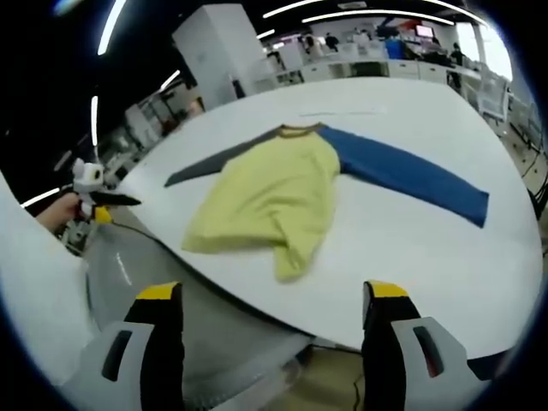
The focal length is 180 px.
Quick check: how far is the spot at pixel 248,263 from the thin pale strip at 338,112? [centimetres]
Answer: Around 52.0 cm
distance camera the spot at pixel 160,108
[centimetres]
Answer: Around 448.8 cm
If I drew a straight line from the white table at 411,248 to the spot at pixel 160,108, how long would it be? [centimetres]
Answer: Around 656.5 cm
